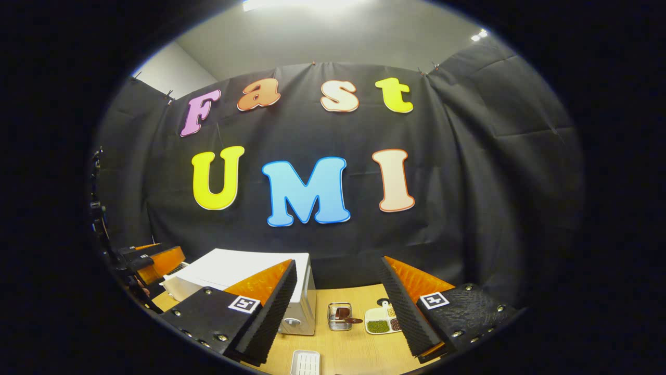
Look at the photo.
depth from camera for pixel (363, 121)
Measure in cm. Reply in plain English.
The estimated depth of pixel (363, 121) from the camera is 68.9 centimetres.
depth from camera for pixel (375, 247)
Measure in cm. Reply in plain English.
The estimated depth of pixel (375, 247) from the camera is 64.9 centimetres.
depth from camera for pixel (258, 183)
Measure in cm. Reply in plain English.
The estimated depth of pixel (258, 183) from the camera is 63.8 centimetres.
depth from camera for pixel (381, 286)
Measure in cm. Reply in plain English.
The estimated depth of pixel (381, 286) from the camera is 58.3 centimetres.
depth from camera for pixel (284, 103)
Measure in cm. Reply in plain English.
The estimated depth of pixel (284, 103) from the camera is 65.7 centimetres.
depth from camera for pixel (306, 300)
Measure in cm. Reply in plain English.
The estimated depth of pixel (306, 300) from the camera is 34.6 centimetres.
